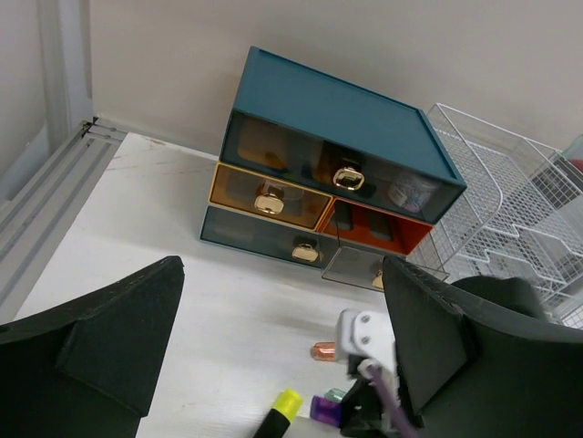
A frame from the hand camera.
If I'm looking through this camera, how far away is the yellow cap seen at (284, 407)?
roughly 0.406 metres
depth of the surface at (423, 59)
roughly 0.633 metres
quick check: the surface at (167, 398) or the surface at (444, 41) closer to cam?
the surface at (167, 398)
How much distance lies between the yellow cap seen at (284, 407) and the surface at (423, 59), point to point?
roughly 0.602 metres
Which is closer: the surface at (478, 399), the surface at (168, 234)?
the surface at (478, 399)
